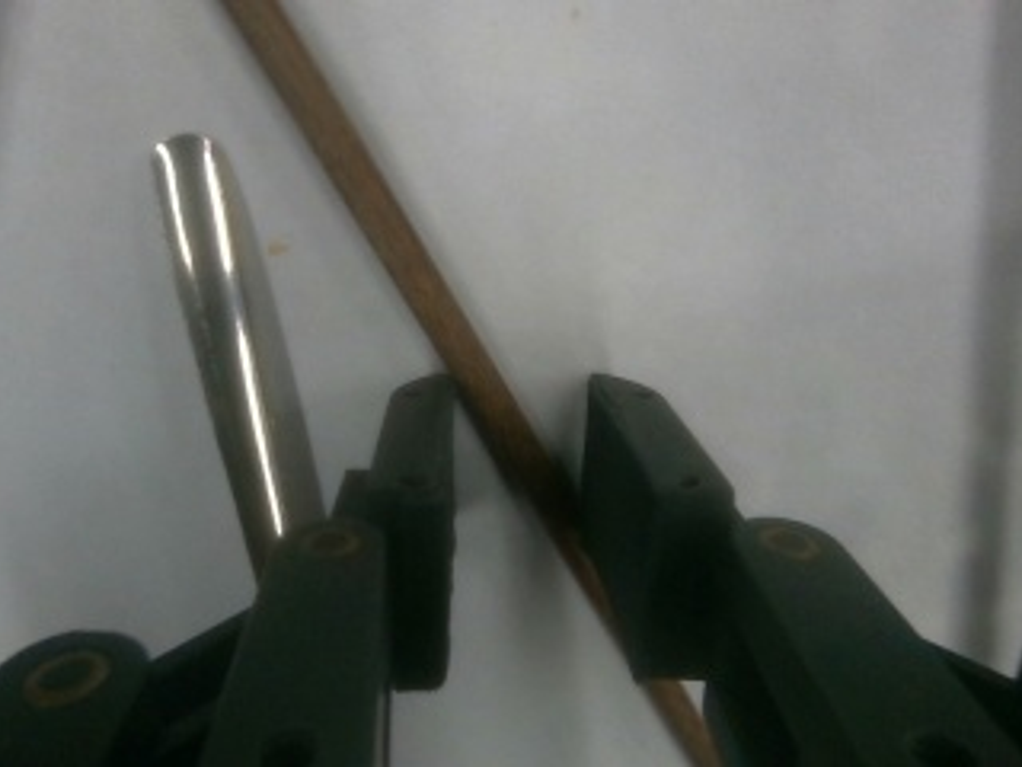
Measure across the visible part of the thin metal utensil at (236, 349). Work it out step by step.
True size ≈ 1.3 cm
Opposite edges: (196, 360), (280, 338)
Size in the image = √((280 − 196)² + (360 − 338)²) = 87 px
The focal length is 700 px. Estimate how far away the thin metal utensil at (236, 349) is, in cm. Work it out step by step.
Distance = focal length × true size / size in the image = 700 × 1.3 / 87 = 10.5 cm
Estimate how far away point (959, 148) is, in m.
0.10
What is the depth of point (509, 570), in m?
0.11
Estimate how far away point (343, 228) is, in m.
0.10
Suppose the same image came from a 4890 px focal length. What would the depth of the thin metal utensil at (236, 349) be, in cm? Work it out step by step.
Distance = focal length × true size / size in the image = 4890 × 1.3 / 87 = 73.1 cm
